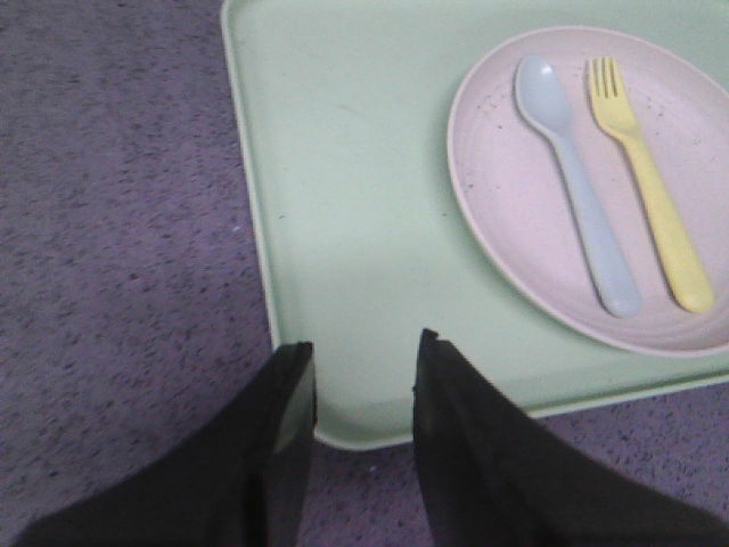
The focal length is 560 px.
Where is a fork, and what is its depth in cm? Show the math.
Location: (648, 184)
Edges: (592, 60), (699, 312)
Size in pixels = √((699 − 592)² + (312 − 60)²) = 274 px
Real size ≈ 16.0 cm
Depth = focal length × real size ÷ size in pixels = 560 × 16.0 ÷ 274 = 32.7 cm
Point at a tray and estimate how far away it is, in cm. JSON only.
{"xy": [342, 171], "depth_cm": 29.7}
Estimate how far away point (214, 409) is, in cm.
23.9
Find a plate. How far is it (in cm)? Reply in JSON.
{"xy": [502, 193], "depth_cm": 30.6}
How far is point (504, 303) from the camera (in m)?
0.28
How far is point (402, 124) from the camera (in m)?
0.32
